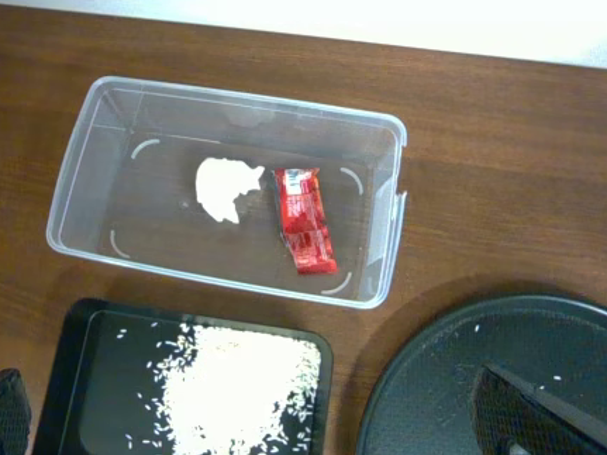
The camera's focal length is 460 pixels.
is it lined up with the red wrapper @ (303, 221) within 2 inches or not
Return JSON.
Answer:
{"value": false}
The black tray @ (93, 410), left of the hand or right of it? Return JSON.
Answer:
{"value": "left"}
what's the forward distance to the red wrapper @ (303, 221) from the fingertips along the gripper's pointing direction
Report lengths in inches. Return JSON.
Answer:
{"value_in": 15.0}
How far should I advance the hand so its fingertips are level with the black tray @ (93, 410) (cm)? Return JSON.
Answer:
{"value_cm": 26.9}
